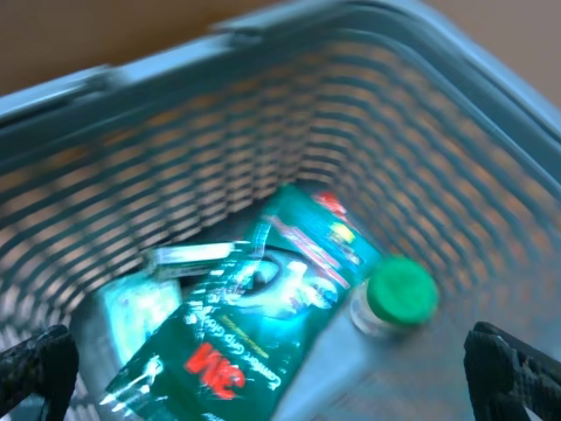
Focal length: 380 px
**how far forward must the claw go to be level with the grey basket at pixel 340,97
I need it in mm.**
Close to 315 millimeters.

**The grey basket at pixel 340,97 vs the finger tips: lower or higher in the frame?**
The grey basket at pixel 340,97 is higher in the frame.

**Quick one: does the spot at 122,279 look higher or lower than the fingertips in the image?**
In the image, the spot at 122,279 appears higher than the fingertips.

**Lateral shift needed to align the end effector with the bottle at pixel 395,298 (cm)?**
12.2 centimeters right or so.

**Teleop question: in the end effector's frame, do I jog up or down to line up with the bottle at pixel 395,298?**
You'd move down.

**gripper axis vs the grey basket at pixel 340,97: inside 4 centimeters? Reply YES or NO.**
NO.

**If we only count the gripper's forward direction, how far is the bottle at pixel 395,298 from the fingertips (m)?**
0.232 meters or so.

